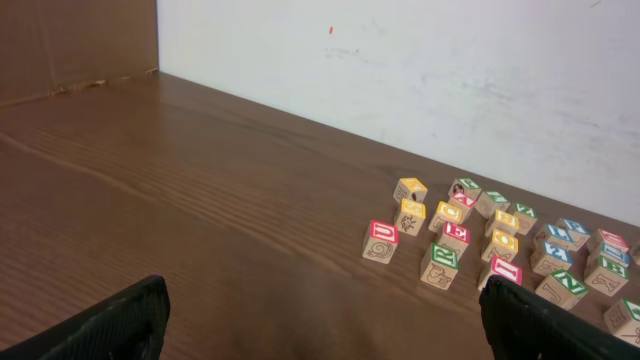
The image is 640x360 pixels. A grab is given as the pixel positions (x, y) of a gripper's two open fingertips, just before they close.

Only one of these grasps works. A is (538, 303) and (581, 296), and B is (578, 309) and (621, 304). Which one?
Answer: A

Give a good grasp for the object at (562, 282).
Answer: [[551, 313], [583, 300]]

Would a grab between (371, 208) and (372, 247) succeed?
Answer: No

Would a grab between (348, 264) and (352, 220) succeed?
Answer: No

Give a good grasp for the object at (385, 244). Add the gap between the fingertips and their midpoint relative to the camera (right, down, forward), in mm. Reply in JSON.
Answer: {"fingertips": [[353, 240], [400, 253]], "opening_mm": 53, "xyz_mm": [59, 73, 356]}

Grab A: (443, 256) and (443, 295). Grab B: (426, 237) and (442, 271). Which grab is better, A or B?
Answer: A

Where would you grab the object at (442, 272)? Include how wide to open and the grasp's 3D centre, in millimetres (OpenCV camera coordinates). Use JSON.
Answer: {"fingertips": [[411, 262], [458, 280]], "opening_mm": 50, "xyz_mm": [119, 96, 343]}

